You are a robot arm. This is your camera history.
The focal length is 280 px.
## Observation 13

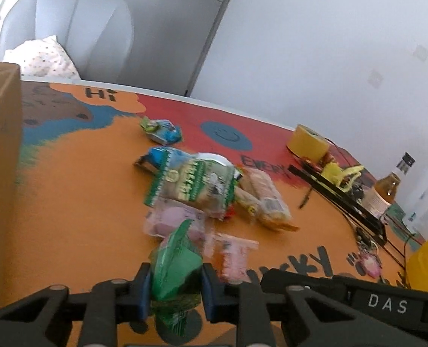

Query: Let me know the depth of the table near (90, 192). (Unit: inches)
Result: 9.7
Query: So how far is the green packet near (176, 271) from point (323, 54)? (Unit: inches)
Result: 45.5
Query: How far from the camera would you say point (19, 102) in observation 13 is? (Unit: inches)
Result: 7.5
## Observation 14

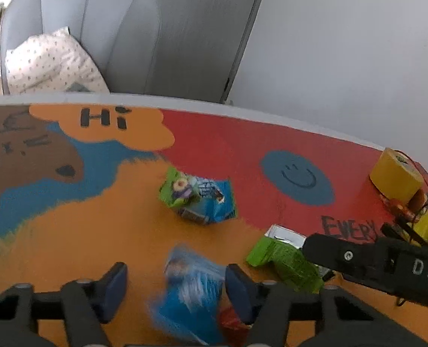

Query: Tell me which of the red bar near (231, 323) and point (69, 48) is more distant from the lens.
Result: point (69, 48)
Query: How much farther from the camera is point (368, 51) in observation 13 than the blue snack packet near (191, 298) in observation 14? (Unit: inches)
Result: 27.9
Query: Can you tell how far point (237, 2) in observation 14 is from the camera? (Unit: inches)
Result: 61.1
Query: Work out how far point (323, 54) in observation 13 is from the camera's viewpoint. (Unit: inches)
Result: 40.5
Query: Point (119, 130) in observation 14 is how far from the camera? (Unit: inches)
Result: 10.8
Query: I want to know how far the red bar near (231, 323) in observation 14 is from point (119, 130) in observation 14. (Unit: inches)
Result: 8.4
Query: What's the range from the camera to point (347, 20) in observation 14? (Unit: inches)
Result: 36.0
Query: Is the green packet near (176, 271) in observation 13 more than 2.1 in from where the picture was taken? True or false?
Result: true
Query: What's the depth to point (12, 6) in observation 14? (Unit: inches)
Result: 21.1
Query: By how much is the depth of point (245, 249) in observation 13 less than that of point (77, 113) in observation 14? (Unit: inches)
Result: 1.5
